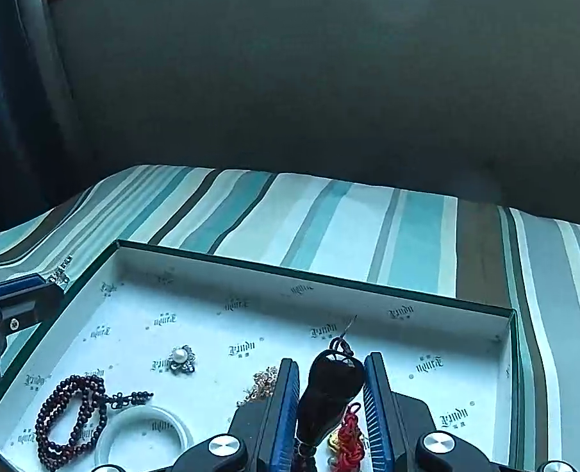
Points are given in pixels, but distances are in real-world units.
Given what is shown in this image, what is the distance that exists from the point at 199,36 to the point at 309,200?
0.441 m

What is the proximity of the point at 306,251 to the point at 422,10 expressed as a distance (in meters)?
0.425

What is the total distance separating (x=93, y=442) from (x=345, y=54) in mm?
607

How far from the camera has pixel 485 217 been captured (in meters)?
0.389

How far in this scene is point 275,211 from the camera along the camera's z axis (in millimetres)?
414

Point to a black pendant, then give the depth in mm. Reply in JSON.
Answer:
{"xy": [330, 388], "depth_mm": 111}

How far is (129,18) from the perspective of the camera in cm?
65.2

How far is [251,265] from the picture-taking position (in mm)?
290

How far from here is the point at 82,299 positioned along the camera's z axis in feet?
0.986

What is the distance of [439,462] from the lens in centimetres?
6.6

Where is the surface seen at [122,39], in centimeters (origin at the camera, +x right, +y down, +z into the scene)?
(-35.2, -40.9, 68.6)

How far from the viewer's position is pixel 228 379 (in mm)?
251

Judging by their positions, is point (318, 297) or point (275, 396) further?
point (318, 297)

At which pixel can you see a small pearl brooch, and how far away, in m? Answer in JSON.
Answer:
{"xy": [181, 358], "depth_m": 0.260}

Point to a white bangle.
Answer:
(144, 432)

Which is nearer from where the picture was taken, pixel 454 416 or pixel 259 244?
pixel 454 416

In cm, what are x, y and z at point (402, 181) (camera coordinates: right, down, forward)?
(20.1, -10.0, 68.6)

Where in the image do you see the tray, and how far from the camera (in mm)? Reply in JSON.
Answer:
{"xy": [452, 308], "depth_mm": 241}

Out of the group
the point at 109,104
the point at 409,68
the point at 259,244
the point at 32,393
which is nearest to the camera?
the point at 32,393

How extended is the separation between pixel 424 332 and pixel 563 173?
0.512 meters

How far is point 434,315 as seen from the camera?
25.0 cm
